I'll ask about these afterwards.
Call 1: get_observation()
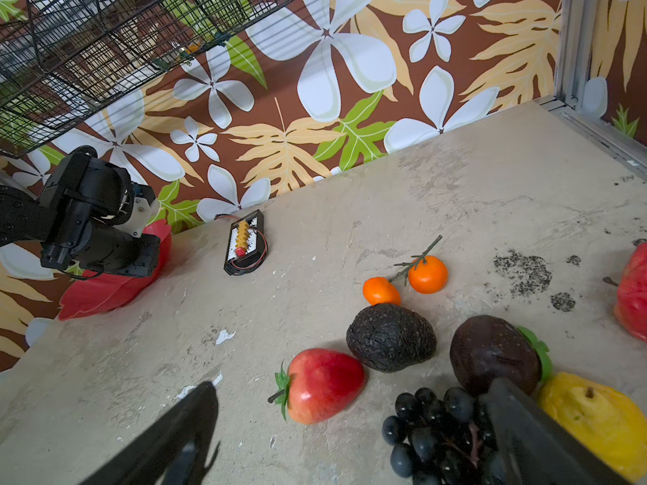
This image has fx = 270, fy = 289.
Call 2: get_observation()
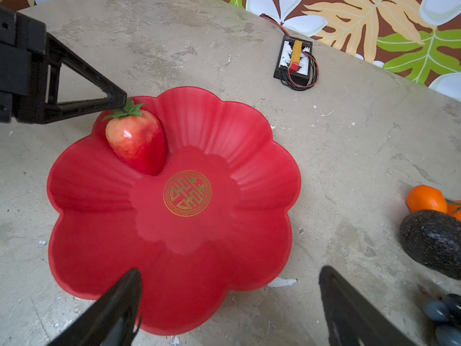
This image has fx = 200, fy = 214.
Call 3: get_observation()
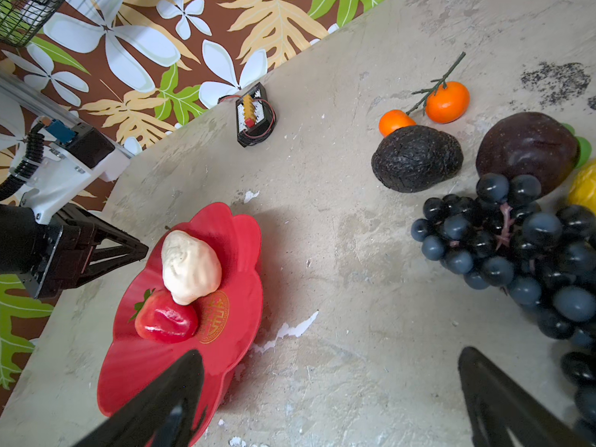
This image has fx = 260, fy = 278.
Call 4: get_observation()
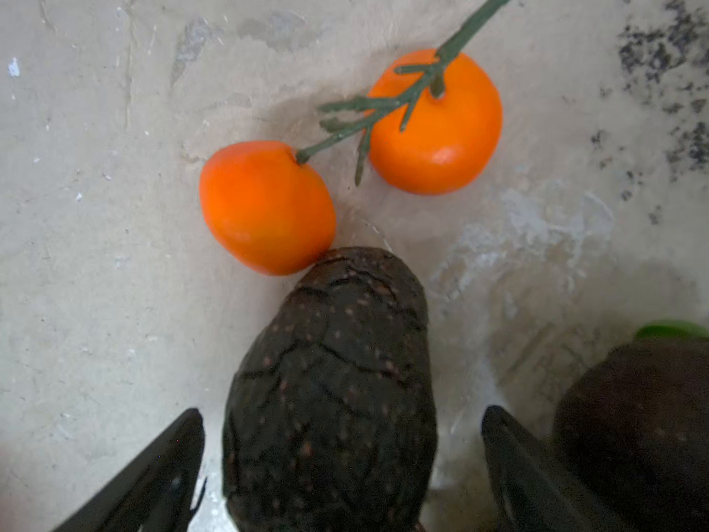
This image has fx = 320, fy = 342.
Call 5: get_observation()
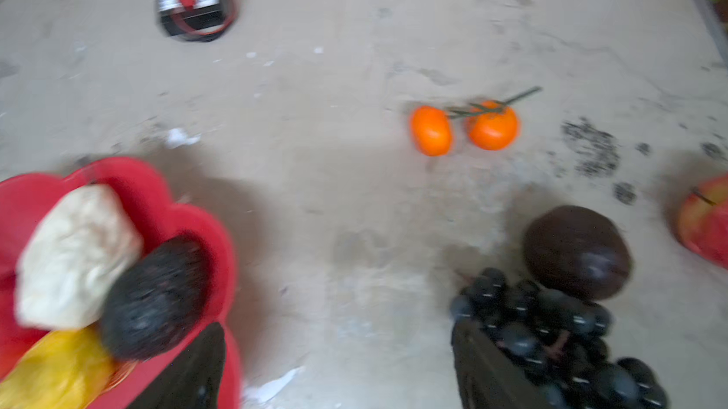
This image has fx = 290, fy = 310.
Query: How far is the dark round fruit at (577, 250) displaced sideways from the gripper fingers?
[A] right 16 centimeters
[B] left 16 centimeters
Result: A
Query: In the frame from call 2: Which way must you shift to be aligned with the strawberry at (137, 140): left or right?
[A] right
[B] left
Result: B
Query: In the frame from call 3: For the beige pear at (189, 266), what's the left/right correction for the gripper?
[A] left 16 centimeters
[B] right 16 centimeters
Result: A
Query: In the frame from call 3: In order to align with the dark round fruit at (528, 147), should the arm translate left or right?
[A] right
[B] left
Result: A
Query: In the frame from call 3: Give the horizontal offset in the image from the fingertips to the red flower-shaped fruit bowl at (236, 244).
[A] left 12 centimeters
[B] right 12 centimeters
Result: A
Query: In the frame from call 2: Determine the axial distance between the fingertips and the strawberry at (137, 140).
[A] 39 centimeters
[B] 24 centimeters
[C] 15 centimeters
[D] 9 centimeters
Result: C
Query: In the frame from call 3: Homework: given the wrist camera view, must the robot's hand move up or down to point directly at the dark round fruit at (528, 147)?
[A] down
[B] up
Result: B
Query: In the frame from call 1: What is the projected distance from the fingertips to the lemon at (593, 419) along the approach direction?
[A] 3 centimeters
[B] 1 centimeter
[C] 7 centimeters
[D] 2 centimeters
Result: A
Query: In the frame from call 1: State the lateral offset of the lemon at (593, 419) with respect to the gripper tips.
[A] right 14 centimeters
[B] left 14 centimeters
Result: A
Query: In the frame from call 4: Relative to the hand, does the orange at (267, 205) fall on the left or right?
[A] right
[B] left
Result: B
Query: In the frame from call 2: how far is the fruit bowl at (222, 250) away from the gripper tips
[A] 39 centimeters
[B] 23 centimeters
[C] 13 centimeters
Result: C
